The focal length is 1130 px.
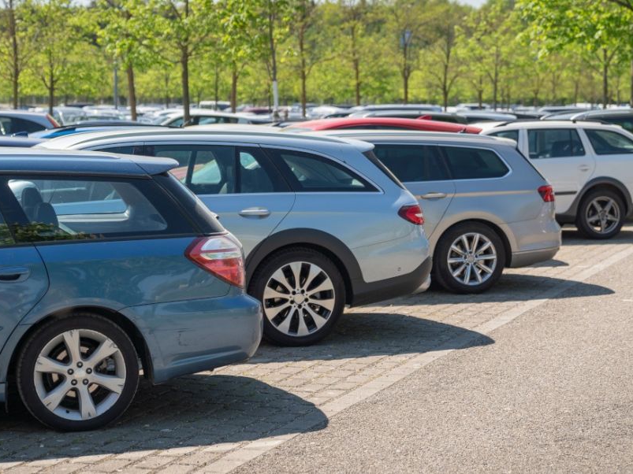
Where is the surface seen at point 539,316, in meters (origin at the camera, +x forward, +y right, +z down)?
(9.84, 1.95, 0.69)

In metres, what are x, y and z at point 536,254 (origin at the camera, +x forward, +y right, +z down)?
(11.31, 2.21, 0.18)

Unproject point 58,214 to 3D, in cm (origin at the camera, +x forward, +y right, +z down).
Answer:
(611, -139, -12)

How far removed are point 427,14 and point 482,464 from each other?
47.3 meters

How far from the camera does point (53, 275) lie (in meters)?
5.91

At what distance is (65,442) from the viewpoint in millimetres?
5910

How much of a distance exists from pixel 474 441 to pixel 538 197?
584 cm

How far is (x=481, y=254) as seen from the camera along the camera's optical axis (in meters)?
11.2

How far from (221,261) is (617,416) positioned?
2.40m

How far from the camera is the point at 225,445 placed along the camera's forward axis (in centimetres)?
586

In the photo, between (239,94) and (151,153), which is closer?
(151,153)

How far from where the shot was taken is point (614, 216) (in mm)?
16054

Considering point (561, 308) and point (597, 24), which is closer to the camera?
point (561, 308)

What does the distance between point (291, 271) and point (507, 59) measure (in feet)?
148

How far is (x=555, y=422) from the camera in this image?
624 cm

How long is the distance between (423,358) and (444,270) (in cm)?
310

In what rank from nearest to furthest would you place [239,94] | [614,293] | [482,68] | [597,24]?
[614,293] → [597,24] → [482,68] → [239,94]

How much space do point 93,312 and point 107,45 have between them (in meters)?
22.7

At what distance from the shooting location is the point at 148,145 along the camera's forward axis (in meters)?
8.73

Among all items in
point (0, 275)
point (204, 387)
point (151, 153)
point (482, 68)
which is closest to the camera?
point (0, 275)

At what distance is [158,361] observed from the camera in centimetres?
619

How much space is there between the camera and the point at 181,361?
20.5ft

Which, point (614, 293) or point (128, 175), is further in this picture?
point (614, 293)
